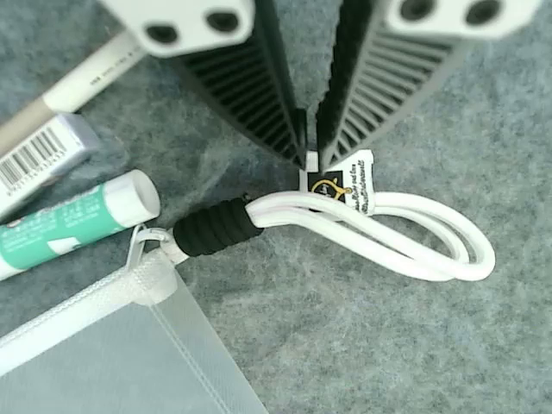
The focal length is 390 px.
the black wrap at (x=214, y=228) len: 0.03 m.
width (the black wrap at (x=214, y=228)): 0.02 m.
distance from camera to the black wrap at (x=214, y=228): 0.15 m.
